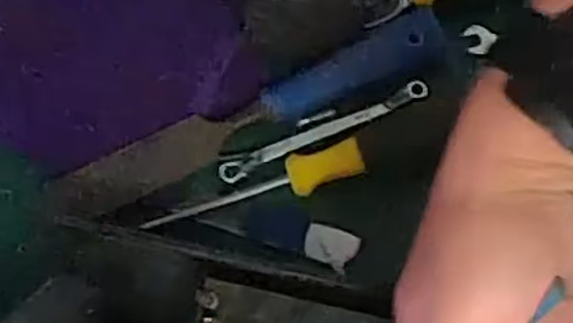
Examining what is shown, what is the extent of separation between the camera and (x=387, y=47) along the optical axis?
41.9cm

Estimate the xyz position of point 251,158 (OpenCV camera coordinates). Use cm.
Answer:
(-1.9, -0.1, 42.1)

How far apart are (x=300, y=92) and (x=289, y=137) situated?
0.026 m

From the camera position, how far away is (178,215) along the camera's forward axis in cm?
41.6

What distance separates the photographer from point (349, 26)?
43.0 cm

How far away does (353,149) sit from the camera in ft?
1.314

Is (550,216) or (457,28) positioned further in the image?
(457,28)

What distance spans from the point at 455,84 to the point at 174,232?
0.175 metres

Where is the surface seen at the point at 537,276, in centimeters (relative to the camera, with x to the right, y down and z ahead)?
(7.7, 3.5, 22.7)

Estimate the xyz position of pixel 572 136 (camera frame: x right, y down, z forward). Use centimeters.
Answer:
(8.7, -0.8, 22.4)

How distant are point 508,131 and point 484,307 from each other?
0.185 ft

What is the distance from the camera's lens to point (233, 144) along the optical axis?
16.69 inches

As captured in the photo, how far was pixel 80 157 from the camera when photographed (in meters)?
0.427

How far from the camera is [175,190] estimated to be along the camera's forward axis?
419mm

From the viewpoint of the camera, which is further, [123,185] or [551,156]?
[123,185]

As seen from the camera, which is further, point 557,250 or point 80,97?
point 80,97

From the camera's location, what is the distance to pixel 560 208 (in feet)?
0.785

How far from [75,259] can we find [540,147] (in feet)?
0.860

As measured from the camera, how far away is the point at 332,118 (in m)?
0.421
